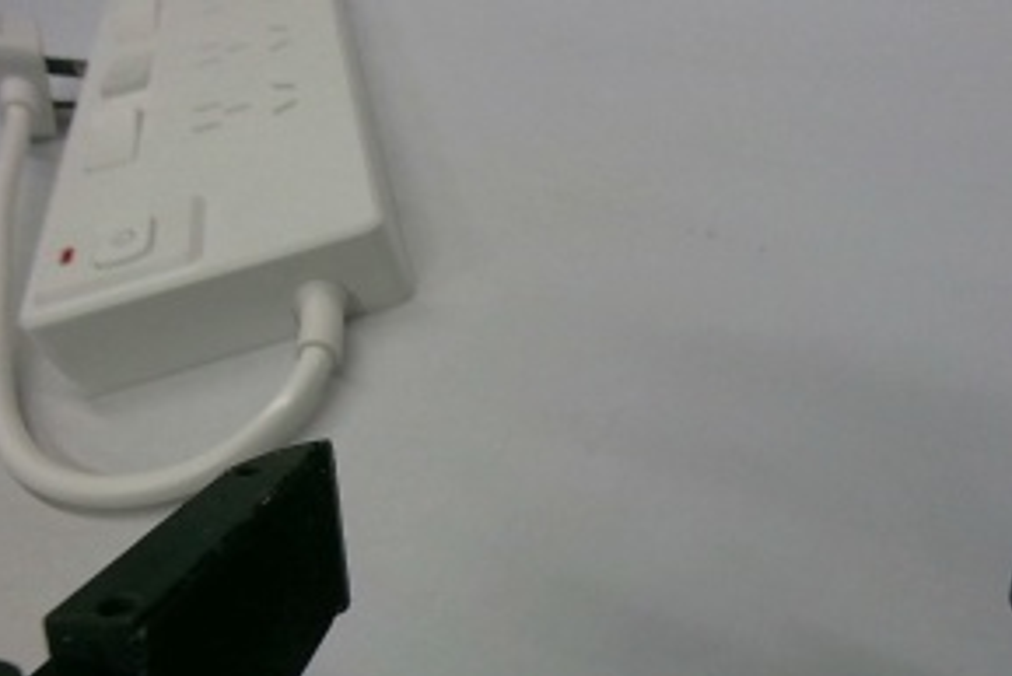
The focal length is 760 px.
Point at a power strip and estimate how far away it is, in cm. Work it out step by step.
Position in the image: (218, 201)
Edges: (51, 211), (370, 131)
Span in the image = sqrt((370 - 51)**2 + (211 - 131)**2) = 329 px
Real span ~ 8.6 cm
Distance from the camera = focal length * real span / span in the image = 760 * 8.6 / 329 = 19.9 cm
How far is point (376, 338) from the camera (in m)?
0.192
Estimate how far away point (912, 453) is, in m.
0.154
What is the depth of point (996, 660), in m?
0.128
